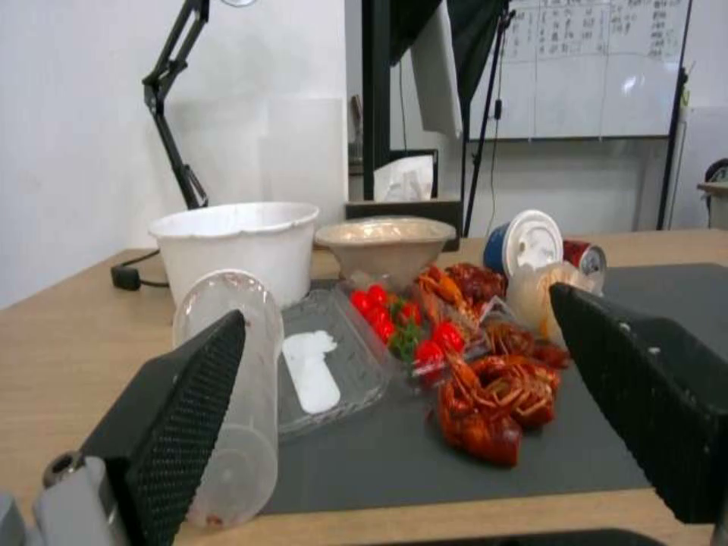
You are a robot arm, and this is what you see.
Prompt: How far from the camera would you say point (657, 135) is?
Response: 262.1 cm

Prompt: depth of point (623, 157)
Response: 299.2 cm

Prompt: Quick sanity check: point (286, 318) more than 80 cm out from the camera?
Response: no

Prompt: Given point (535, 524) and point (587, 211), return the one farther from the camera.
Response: point (587, 211)

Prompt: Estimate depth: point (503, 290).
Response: 50.9 cm

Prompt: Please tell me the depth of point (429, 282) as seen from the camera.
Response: 46.1 cm

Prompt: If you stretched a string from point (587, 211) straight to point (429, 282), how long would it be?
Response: 319.4 cm

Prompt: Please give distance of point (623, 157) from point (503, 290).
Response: 322.0 cm

